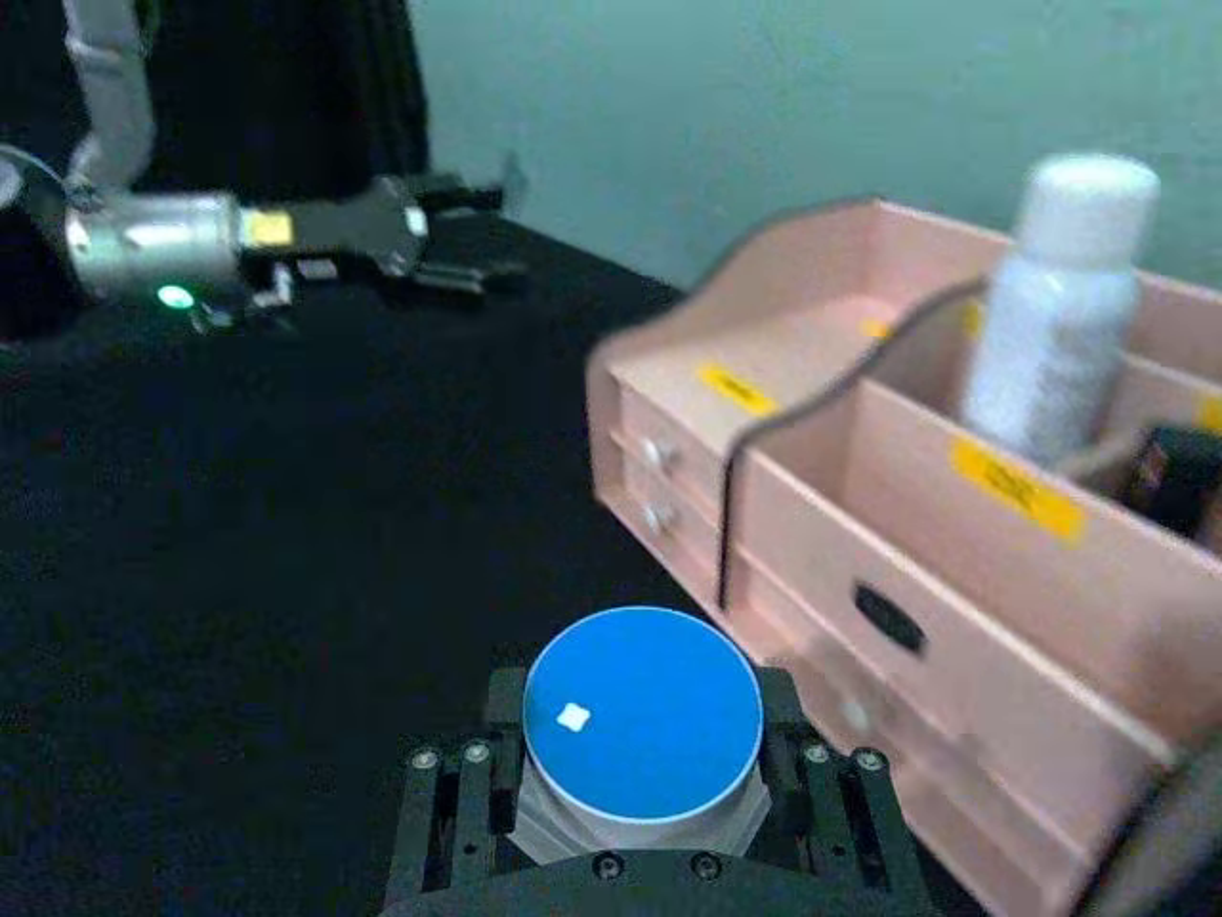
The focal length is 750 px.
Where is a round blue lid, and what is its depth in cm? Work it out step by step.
Pixel: (642, 717)
Edge pixels: (524, 714), (760, 714)
Span in the image = 760 − 524 = 236 px
Actual span ≈ 4.6 cm
Distance = focal length × actual span / span in the image = 750 × 4.6 / 236 = 14.6 cm
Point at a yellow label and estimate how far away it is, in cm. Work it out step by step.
Pixel: (990, 472)
Edge pixels: (953, 448), (1084, 531)
Span in the image = √((1084 − 953)² + (531 − 448)²) = 155 px
Actual span ≈ 5.0 cm
Distance = focal length × actual span / span in the image = 750 × 5.0 / 155 = 24.2 cm
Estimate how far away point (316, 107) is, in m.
0.935
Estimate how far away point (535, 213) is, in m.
0.859
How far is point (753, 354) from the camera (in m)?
0.378
